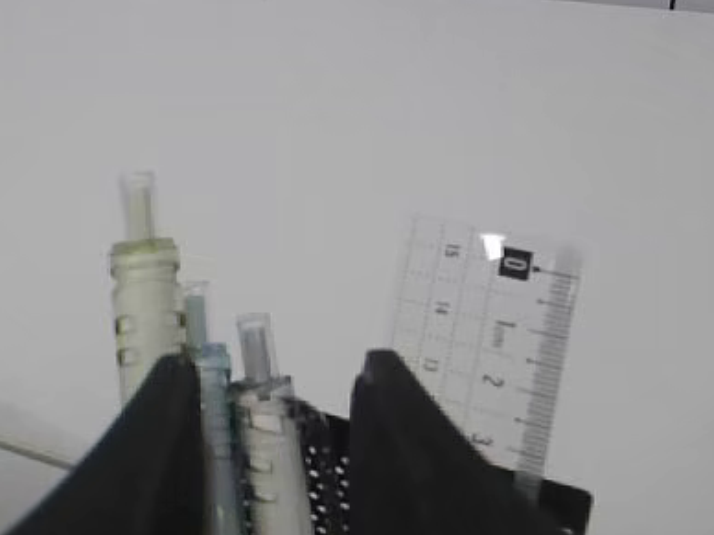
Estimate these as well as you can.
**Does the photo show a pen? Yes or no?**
yes

